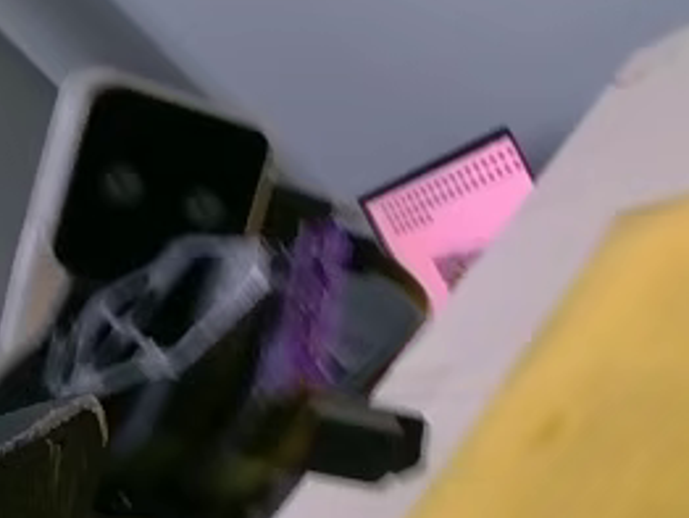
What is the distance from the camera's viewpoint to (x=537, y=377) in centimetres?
54.0

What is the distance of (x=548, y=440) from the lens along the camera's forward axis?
48.1 cm

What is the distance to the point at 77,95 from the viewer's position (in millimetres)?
221

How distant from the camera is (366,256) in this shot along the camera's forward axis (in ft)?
0.735

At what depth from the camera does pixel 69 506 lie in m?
0.093

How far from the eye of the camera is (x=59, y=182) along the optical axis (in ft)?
0.704

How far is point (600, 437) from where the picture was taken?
44.7cm

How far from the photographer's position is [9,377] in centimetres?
18.9

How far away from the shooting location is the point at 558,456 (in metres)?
0.460
